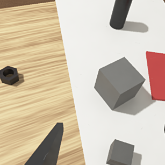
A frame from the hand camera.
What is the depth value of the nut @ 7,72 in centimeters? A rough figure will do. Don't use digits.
thirty-two centimetres
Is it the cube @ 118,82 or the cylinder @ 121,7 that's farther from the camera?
the cylinder
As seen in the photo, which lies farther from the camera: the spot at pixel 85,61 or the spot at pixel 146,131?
the spot at pixel 85,61
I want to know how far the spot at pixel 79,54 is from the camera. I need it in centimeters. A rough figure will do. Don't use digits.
thirty-seven centimetres
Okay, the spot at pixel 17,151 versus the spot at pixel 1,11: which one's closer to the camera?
the spot at pixel 17,151
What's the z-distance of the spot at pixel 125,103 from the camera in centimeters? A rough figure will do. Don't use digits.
thirty-two centimetres
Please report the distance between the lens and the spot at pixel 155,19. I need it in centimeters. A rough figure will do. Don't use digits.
forty-five centimetres
